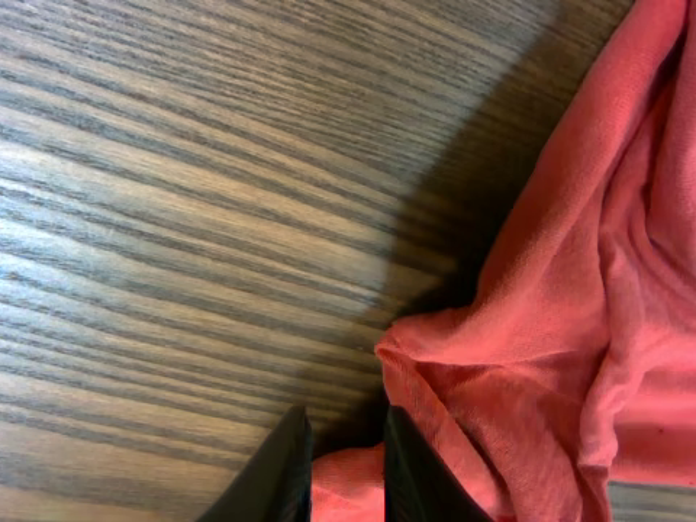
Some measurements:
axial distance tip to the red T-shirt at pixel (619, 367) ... 2in.
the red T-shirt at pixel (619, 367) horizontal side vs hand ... Right.
